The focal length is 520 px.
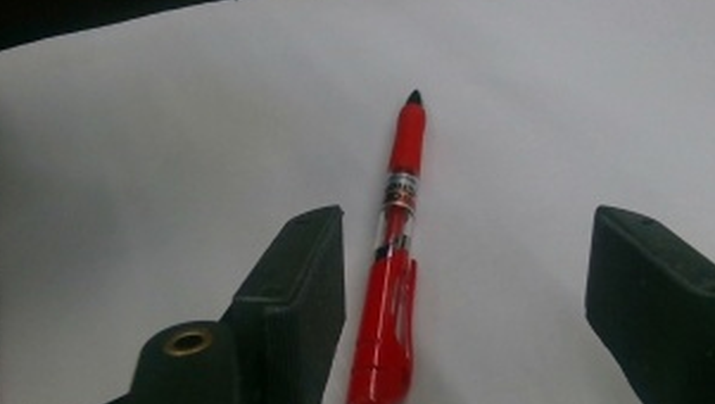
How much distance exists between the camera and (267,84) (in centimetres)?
24.1

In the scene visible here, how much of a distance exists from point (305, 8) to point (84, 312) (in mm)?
200

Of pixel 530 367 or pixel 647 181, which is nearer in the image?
pixel 530 367

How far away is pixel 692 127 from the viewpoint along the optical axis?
20.7 centimetres

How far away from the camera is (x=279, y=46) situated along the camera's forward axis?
0.265m

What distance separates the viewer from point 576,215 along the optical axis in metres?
0.175

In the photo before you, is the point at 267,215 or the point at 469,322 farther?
the point at 267,215

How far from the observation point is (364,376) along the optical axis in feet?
0.429

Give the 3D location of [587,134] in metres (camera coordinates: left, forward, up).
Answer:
(-0.096, 0.206, 0.028)

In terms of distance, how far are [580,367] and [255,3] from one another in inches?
10.07

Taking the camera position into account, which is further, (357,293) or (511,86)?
(511,86)

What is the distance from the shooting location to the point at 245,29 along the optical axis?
0.279m

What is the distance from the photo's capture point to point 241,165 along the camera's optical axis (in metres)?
0.203

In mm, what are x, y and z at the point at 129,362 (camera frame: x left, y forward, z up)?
(62, 148, -44)

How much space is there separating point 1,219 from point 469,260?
161 millimetres

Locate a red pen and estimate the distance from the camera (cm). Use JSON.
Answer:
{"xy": [400, 272], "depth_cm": 15.3}

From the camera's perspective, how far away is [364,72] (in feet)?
0.806

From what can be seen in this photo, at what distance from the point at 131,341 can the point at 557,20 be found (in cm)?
25.5
